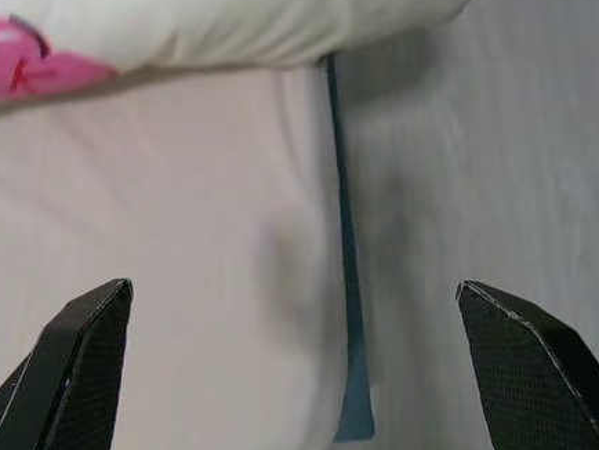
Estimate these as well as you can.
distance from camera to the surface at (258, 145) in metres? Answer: 0.342
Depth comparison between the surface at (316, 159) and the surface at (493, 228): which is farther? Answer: surface at (493, 228)
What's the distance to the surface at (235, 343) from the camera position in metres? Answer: 0.314
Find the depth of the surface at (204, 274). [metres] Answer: 0.320
